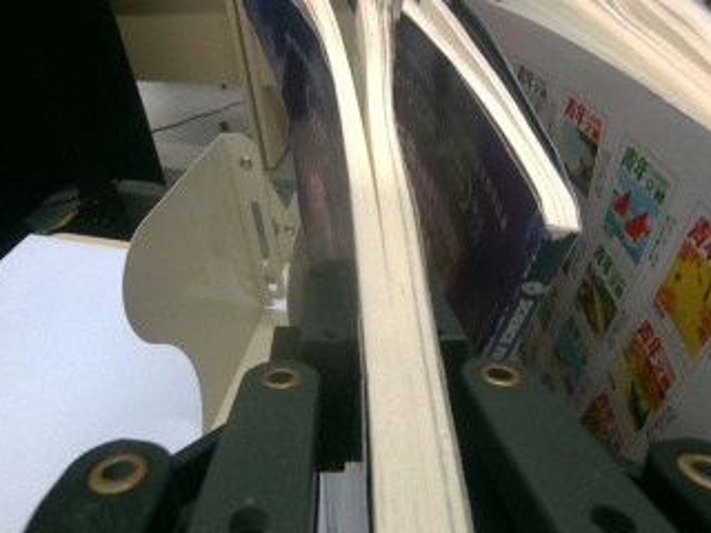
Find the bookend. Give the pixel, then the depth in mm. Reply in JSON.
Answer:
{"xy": [198, 289], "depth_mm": 307}

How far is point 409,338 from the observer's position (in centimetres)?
7.0

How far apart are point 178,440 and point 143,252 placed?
164mm

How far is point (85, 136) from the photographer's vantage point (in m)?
1.376

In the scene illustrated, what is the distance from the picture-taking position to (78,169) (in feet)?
4.671

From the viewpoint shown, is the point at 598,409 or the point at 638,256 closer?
the point at 638,256

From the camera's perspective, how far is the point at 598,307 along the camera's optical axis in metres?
0.169

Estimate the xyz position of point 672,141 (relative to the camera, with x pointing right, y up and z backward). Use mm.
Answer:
(76, 30, -122)

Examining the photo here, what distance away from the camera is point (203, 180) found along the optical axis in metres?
0.297

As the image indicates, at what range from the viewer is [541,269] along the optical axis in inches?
3.28

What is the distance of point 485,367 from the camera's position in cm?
7.4

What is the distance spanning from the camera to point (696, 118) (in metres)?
0.114

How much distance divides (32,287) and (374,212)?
1.631 feet

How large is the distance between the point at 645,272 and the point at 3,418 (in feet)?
1.414

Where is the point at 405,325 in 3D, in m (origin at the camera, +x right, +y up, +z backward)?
(0.007, -0.009, -0.072)

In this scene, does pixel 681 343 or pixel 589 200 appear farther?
pixel 589 200

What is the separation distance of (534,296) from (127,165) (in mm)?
1615

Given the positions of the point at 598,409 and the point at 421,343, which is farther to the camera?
the point at 598,409

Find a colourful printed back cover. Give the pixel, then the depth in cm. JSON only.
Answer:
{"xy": [661, 256], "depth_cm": 13.2}
